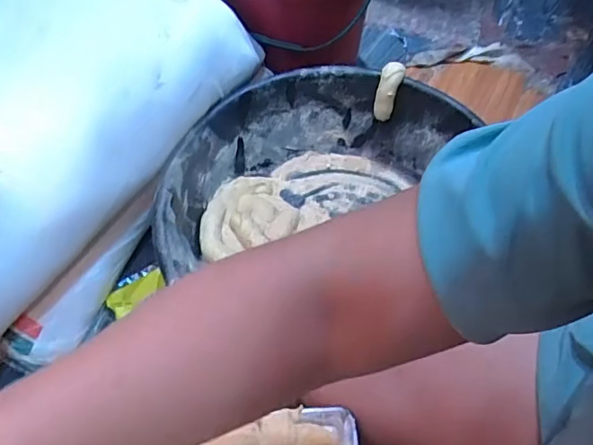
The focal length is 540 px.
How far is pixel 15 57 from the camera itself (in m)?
0.80

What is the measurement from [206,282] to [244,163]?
0.69 meters

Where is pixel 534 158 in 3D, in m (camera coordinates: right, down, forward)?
(0.113, -0.030, 0.252)

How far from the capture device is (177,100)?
87.4cm

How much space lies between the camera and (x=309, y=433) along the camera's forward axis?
453 millimetres

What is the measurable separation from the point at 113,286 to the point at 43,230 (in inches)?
6.01

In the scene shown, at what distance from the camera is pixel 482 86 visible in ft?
3.62

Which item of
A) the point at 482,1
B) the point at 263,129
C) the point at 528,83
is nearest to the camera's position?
the point at 263,129

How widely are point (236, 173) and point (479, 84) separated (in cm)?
54.1

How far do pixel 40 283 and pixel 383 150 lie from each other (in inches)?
24.20

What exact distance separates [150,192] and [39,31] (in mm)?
279

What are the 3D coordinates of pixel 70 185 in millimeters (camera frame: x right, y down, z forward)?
(-330, -54, 812)

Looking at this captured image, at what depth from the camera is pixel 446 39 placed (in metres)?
1.21

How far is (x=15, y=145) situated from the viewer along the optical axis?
0.78 m

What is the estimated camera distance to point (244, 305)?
297 millimetres

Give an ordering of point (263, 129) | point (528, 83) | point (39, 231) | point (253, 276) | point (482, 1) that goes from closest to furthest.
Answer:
point (253, 276), point (39, 231), point (263, 129), point (528, 83), point (482, 1)

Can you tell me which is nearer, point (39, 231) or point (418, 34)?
point (39, 231)

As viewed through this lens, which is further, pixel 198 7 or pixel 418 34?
pixel 418 34

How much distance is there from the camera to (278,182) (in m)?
1.01

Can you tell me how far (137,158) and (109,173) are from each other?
1.97 inches

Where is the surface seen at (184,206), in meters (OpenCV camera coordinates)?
(-0.177, -0.025, 0.867)

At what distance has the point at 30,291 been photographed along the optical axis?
79.3 cm

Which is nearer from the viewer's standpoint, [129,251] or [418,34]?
[129,251]
